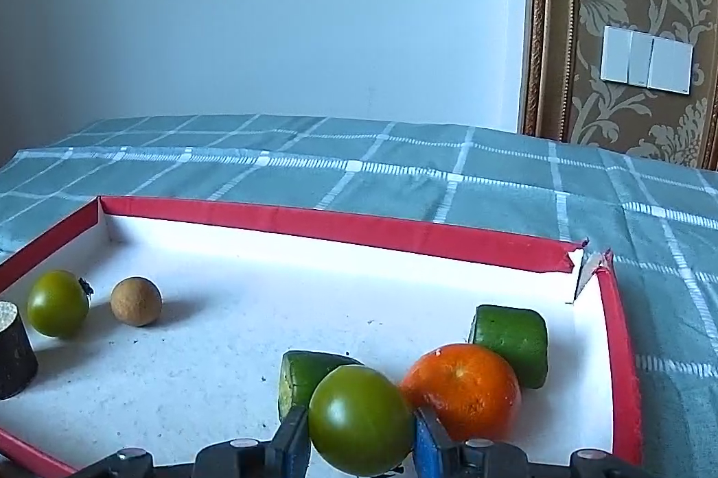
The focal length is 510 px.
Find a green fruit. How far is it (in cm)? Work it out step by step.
Pixel: (362, 420)
Edge pixels: (361, 365), (361, 476)
Size in the image = 476 − 365 = 111 px
Physical size ≈ 2.9 cm
Distance = focal length × physical size ÷ size in the image = 510 × 2.9 ÷ 111 = 13.3 cm
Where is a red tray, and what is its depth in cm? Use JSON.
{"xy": [338, 223], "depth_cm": 28.2}
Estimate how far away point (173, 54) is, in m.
0.75
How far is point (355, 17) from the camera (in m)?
0.72
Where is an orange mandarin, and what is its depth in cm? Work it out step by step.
Pixel: (466, 399)
Edge pixels: (426, 354), (510, 426)
Size in the image = √((510 − 426)² + (426 − 354)²) = 111 px
Physical size ≈ 4.0 cm
Distance = focal length × physical size ÷ size in the image = 510 × 4.0 ÷ 111 = 18.4 cm
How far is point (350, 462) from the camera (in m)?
0.13
